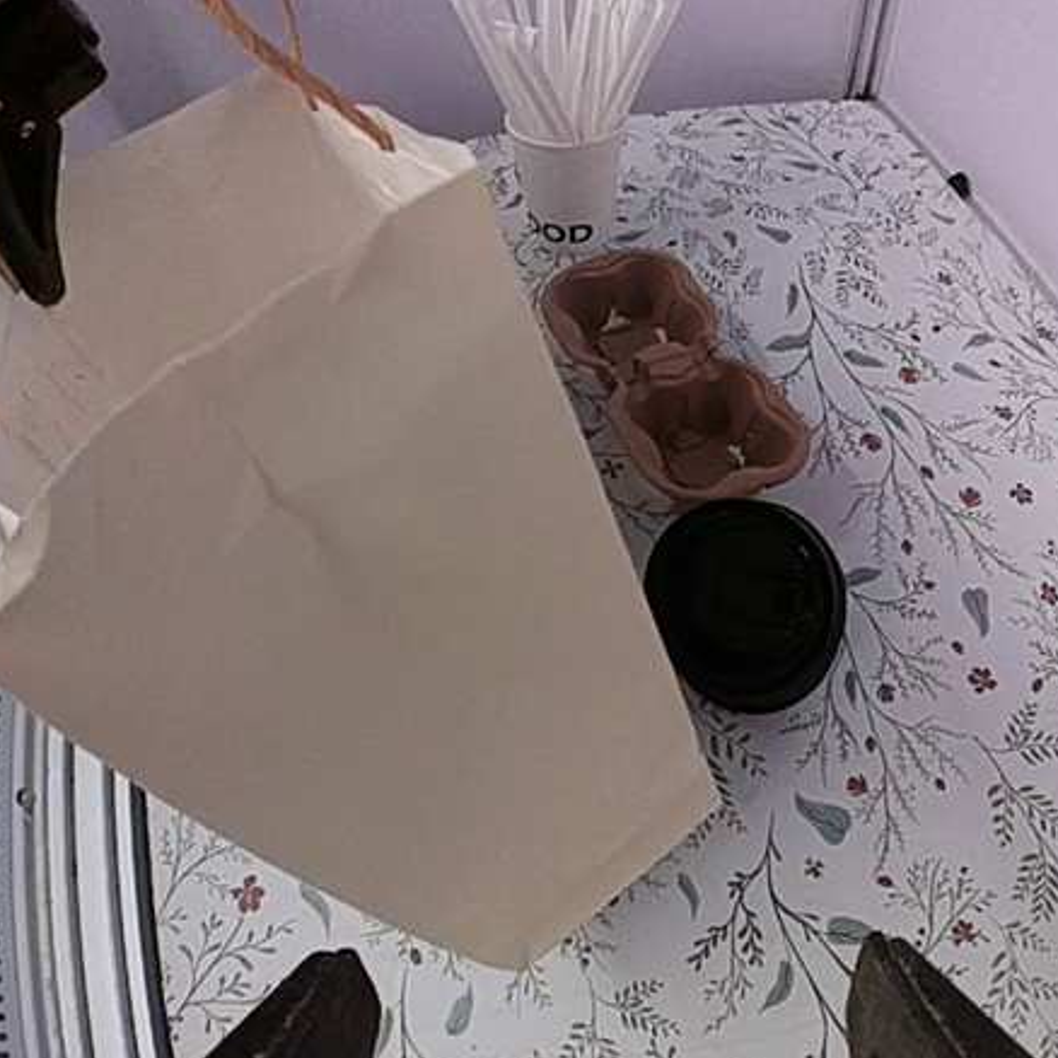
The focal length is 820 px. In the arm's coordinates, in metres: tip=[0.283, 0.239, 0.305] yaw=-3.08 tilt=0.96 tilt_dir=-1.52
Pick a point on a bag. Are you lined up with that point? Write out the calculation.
Bag: at (278, 537)
Spot straight below the gripper: (605, 998)
Gap right in the picture ~ -0.054 m
Gap up in the picture ~ 0.071 m
Picture right, in the arm's axes = (cos(yaw), sin(yaw)) = (cos(-3.08), sin(-3.08)) = (-0.998, -0.062)
Picture up, in the arm's axes = (-sin(yaw), cos(yaw)) = (0.062, -0.998)
Move = gap right * picture right + gap up * picture up = -0.054 * (-0.998, -0.062) + 0.071 * (0.062, -0.998) = (0.058, -0.068) m
New position = tip + move = (0.283, 0.239) + (0.058, -0.068) = (0.341, 0.171) m
Length of the move = sqrt(0.058**2 + (-0.068)**2) = 0.089 m
Lined up (within 0.02 m)? 0.089 >= 0.02, so no
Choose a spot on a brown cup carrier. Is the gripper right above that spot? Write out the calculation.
Brown cup carrier: at (706, 428)
Spot straight below the gripper: (605, 998)
Gap right in the picture ~ 0.072 m
Gap up in the picture ~ 0.329 m
Picture right, in the arm's axes = (cos(yaw), sin(yaw)) = (cos(-3.08), sin(-3.08)) = (-0.998, -0.062)
Picture up, in the arm's axes = (-sin(yaw), cos(yaw)) = (0.062, -0.998)
Move = gap right * picture right + gap up * picture up = 0.072 * (-0.998, -0.062) + 0.329 * (0.062, -0.998) = (-0.051, -0.333) m
New position = tip + move = (0.283, 0.239) + (-0.051, -0.333) = (0.232, -0.094) m
Length of the move = sqrt((-0.051)**2 + (-0.333)**2) = 0.337 m
Lined up (within 0.02 m)? 0.337 >= 0.02, so no
